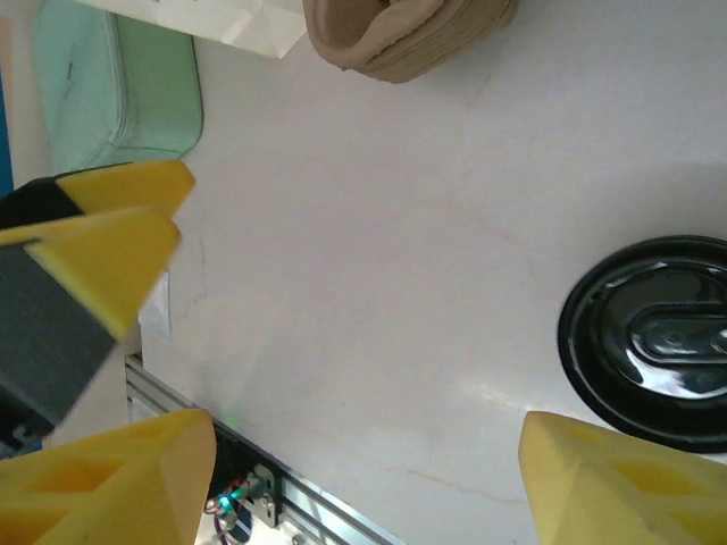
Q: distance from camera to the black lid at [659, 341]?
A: Around 195 mm.
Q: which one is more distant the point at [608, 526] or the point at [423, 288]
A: The point at [423, 288], it's more distant.
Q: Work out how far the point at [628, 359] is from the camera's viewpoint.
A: About 205 mm.
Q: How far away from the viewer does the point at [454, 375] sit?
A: About 308 mm from the camera.
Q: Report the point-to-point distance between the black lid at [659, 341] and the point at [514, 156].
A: Around 128 mm.
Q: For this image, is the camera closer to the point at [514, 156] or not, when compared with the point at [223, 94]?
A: yep
